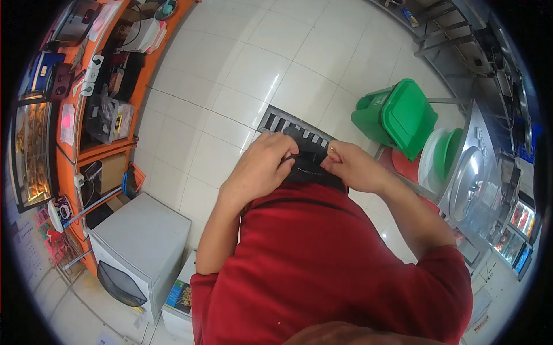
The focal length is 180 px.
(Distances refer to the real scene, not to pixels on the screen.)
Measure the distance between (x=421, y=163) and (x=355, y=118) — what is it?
24.09 inches

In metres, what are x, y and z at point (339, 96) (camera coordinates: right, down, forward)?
(0.489, -0.636, 1.218)

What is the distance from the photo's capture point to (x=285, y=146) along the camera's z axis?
28.9cm

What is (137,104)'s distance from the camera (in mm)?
1066

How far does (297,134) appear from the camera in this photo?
1.27 m

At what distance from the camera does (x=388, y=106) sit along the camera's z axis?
28.90 inches

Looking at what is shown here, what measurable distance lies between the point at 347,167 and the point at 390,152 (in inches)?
47.40

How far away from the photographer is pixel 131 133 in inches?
44.65

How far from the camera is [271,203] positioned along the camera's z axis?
327 mm

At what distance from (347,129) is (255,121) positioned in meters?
0.72

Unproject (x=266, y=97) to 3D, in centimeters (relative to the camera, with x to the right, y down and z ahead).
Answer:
(-7.9, -59.3, 122.7)

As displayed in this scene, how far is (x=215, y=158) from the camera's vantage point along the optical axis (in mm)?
1367

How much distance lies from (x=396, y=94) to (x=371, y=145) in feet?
2.02

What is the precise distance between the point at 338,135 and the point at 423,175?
0.72m

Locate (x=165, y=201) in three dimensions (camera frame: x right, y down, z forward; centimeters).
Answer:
(-107.5, 23.2, 145.3)

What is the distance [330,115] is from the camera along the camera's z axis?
1274 mm

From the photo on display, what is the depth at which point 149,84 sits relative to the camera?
1.11m
